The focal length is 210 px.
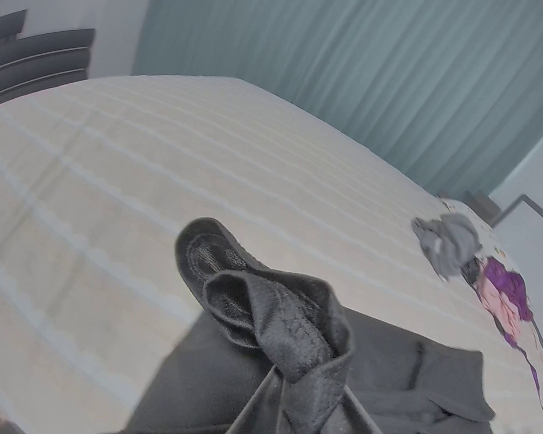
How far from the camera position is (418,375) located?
165mm

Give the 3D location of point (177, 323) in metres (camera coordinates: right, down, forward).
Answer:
(-0.080, 0.083, 0.156)

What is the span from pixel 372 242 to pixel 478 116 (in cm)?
158.9

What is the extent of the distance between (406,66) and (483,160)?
0.90 metres

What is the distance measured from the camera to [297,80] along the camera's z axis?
140.8 centimetres

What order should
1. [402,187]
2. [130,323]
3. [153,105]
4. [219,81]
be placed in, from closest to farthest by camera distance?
[130,323], [153,105], [402,187], [219,81]

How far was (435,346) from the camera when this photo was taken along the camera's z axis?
0.673ft

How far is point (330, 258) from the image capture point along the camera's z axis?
287mm

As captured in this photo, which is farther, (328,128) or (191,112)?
(328,128)

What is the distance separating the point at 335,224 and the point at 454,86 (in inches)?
61.19

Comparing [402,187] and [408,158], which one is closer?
[402,187]

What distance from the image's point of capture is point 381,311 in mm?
243

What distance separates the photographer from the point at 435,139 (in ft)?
4.06

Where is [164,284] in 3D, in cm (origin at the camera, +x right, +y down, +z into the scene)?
(-9.7, 5.7, 17.8)

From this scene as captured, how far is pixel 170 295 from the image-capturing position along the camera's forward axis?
17.3 cm

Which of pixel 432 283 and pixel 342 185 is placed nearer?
pixel 432 283

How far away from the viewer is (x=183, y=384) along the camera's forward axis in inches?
4.77

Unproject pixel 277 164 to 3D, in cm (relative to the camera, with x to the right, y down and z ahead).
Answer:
(1.1, -11.0, 44.9)

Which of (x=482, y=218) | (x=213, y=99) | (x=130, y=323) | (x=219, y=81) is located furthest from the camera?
(x=482, y=218)

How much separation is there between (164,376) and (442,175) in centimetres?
188.3

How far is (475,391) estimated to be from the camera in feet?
0.51

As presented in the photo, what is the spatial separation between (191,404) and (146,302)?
0.09 m

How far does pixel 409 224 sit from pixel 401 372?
0.47 metres
